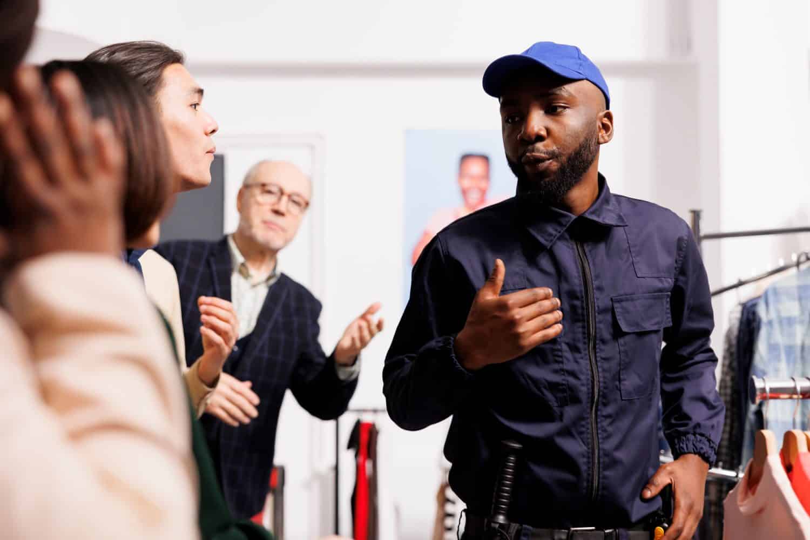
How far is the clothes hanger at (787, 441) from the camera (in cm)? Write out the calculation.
Edge pixels: (792, 379), (791, 470)
True size: about 17.0 cm
Apparent size = sqrt((792 - 791)^2 + (470 - 379)^2) = 91 px
Focal length: about 900 px
Distance from the camera = focal length * true size / apparent size = 900 * 17.0 / 91 = 168.1 cm
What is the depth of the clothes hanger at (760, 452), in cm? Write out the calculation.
Edge pixels: (755, 377), (751, 492)
True size: about 22.2 cm
Apparent size = sqrt((755 - 751)^2 + (492 - 377)^2) = 115 px
Distance from the camera = focal length * true size / apparent size = 900 * 22.2 / 115 = 173.7 cm
